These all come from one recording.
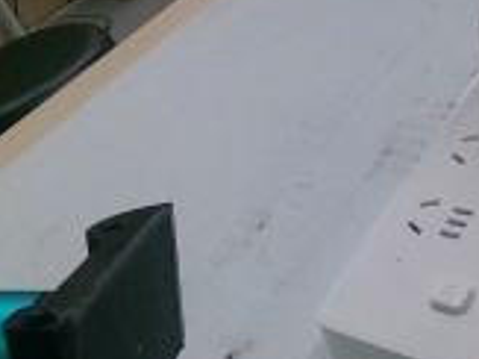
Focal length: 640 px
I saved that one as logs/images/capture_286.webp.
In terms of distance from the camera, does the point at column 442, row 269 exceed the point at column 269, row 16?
no

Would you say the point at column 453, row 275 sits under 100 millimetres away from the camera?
no

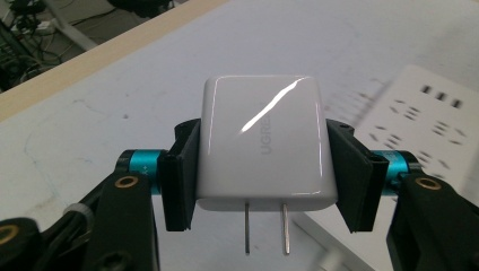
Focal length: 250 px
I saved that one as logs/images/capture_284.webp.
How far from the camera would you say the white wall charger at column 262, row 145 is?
89 millimetres

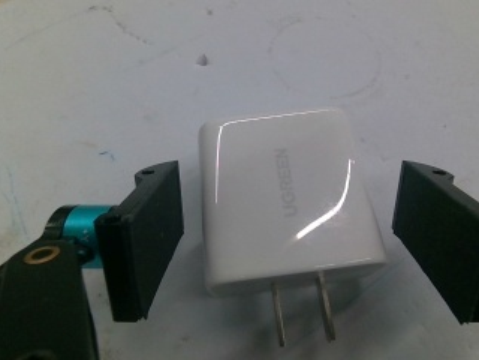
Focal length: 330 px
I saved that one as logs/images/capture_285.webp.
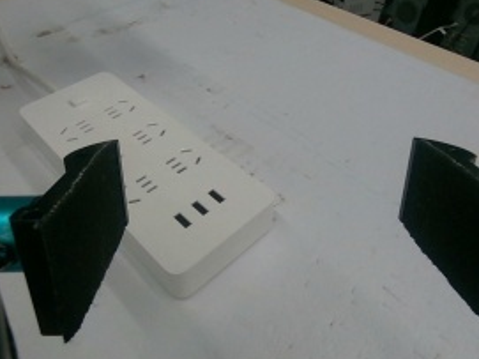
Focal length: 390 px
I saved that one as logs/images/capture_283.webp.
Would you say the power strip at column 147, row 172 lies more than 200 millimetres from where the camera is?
yes

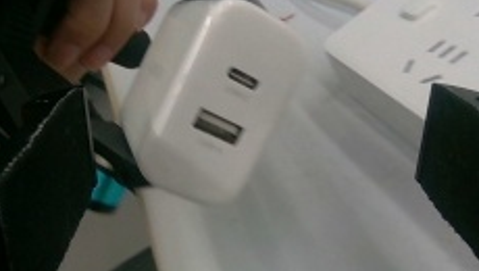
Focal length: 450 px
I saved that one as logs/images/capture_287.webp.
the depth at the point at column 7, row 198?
71 millimetres

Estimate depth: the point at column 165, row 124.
104 millimetres

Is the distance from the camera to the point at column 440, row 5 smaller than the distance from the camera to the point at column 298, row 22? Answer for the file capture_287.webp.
yes

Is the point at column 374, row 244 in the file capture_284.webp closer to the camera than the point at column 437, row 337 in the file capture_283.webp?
yes

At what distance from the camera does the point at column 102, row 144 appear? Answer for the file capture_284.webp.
243 millimetres

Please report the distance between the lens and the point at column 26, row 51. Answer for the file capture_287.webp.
161 millimetres

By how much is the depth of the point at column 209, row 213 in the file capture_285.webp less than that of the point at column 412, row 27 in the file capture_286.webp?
325 millimetres

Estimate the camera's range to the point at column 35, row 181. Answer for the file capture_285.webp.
125 millimetres

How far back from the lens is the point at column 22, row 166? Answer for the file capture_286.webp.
435 millimetres

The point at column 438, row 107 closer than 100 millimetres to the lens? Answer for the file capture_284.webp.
no

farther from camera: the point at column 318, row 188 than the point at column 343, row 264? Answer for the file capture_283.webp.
yes

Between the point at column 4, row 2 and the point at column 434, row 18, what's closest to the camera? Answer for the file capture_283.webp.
the point at column 4, row 2

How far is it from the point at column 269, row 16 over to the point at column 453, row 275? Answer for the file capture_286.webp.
326 millimetres

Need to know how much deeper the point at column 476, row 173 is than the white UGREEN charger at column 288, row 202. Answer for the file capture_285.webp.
28 millimetres

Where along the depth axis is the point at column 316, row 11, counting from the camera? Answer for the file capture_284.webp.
368 millimetres

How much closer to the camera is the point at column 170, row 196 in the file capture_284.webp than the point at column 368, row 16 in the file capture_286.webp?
368 millimetres

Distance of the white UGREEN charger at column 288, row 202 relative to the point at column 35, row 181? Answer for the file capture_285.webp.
97 millimetres

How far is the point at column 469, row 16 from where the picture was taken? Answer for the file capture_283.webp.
1442 millimetres

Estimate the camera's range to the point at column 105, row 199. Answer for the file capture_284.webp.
62 millimetres

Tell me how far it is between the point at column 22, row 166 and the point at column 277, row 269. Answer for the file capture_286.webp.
220 millimetres

